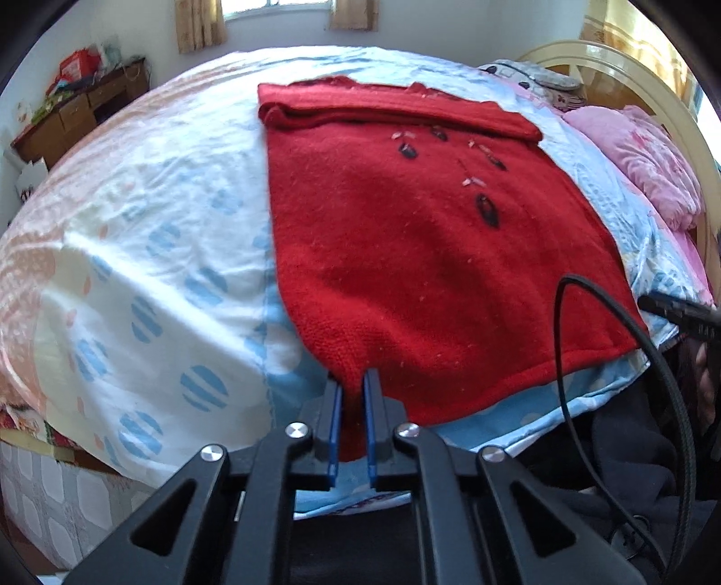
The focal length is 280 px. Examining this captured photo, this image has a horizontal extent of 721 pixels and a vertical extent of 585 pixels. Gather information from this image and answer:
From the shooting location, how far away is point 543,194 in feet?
0.712

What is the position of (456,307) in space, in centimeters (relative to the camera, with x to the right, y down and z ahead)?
(6.3, 0.1, 15.9)

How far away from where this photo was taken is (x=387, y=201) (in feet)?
0.594

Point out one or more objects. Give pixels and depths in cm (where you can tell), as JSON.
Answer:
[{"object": "black cable", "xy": [665, 375]}, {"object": "red knitted sweater", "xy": [419, 252], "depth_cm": 16.8}, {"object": "pink pillow", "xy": [649, 167]}]

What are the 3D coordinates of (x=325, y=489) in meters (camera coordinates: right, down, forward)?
(-0.008, 0.052, 0.066)

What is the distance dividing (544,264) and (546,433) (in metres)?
0.128

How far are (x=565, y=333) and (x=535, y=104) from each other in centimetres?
93.9

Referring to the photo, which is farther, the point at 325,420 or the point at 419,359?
the point at 419,359

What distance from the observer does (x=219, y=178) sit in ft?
0.637

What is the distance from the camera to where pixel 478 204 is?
193mm

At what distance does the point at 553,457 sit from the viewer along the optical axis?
0.128 metres

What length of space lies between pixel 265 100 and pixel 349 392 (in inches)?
12.18

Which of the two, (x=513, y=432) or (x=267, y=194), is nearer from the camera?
(x=513, y=432)

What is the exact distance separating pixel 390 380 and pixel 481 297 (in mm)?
81

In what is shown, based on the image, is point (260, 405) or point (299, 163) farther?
point (299, 163)

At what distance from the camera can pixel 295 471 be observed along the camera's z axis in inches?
2.54

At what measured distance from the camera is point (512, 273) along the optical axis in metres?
0.171

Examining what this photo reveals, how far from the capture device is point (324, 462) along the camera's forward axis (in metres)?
0.069
